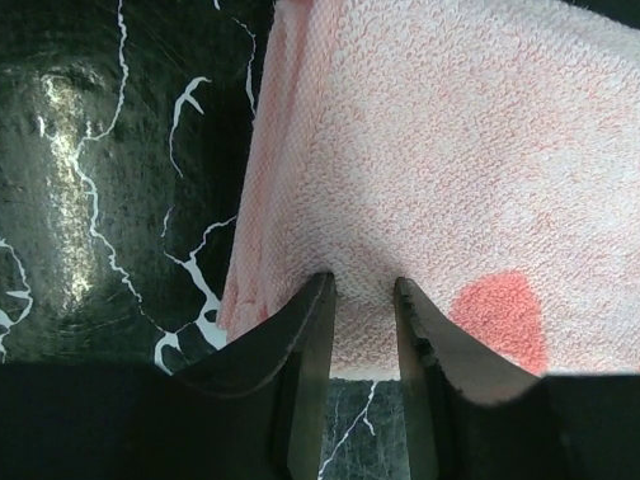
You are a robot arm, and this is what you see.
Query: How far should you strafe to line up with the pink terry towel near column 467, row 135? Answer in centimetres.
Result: 2.9 right
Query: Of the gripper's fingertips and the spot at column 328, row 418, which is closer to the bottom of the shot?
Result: the spot at column 328, row 418
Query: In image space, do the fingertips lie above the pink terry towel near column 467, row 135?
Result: no
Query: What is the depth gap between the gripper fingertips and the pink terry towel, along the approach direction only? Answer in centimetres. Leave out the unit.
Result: 2.7
